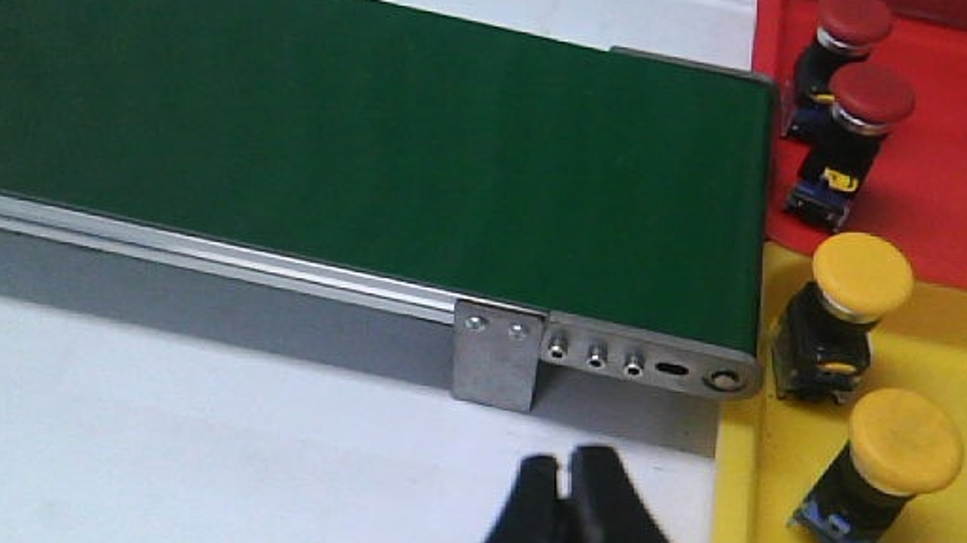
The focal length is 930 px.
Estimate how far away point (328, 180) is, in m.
0.357
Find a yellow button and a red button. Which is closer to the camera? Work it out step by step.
Yellow button: pixel (905, 447), depth ≈ 30.3 cm
Red button: pixel (856, 17), depth ≈ 44.1 cm
Comparison: 30.3 < 44.1
Closer: yellow button
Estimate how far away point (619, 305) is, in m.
0.337
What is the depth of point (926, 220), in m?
0.468
